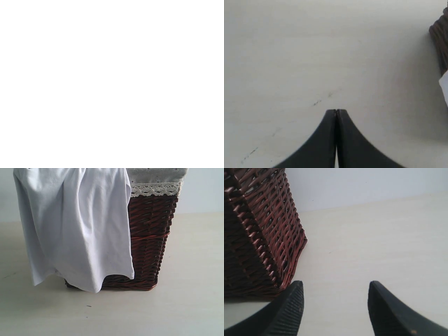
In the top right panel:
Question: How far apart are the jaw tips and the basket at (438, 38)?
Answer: Roughly 270 mm

